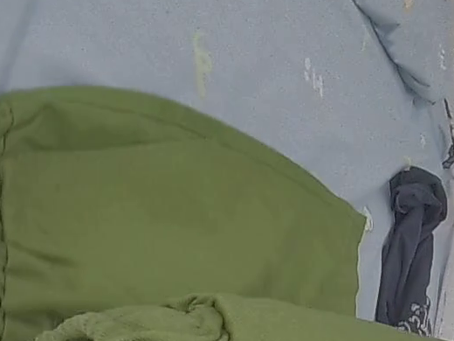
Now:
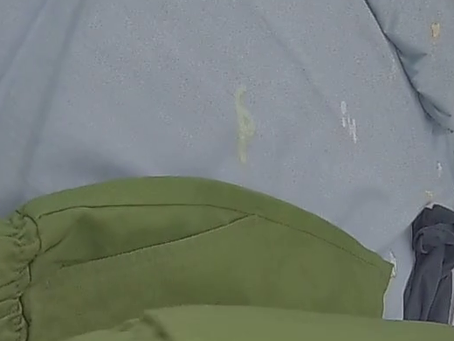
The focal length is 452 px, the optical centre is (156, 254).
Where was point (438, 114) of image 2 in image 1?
[417, 85]
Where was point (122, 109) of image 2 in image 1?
[88, 35]
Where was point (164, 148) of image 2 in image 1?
[126, 70]
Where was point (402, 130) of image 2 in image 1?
[375, 95]
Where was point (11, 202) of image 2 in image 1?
out of view
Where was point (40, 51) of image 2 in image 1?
out of view
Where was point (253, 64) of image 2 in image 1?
[212, 13]
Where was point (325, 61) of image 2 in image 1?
[287, 20]
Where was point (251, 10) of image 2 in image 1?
out of view
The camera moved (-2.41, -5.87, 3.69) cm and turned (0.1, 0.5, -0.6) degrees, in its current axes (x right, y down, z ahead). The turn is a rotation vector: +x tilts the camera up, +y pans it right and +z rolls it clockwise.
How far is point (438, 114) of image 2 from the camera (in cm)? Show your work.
Same point in image 1: (417, 85)
Lens distortion: too large to triangulate
Estimated depth ~ 72.6 cm
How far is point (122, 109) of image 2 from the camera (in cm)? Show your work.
Same point in image 1: (88, 35)
Lens distortion: too large to triangulate
Estimated depth ~ 20.9 cm
